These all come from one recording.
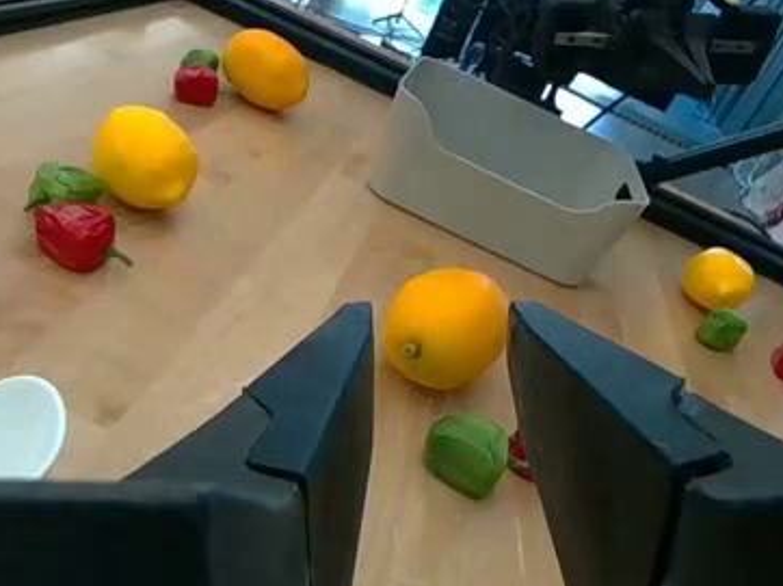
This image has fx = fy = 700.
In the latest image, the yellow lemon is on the right.
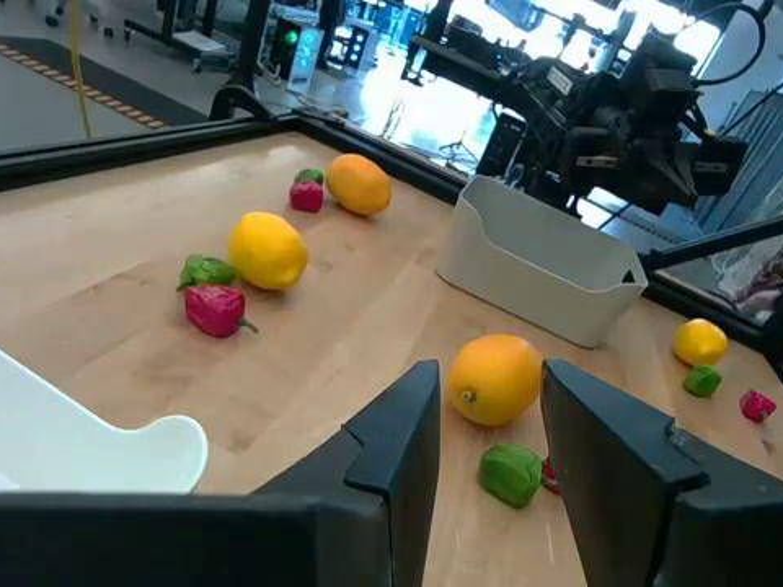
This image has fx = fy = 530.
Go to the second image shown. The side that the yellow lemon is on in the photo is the left.
